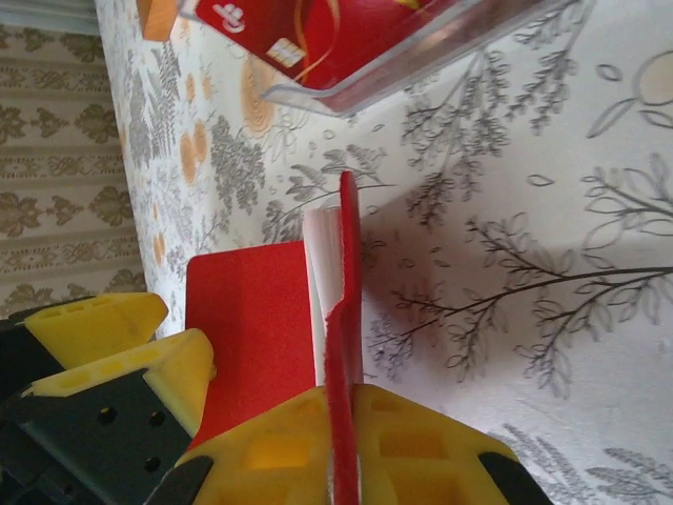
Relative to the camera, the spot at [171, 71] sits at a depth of 33 centimetres.
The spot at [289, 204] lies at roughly 19 centimetres from the camera.
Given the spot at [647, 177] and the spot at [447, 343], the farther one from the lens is the spot at [447, 343].
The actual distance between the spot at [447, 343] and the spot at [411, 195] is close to 5 centimetres.
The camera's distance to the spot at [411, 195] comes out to 13 centimetres.
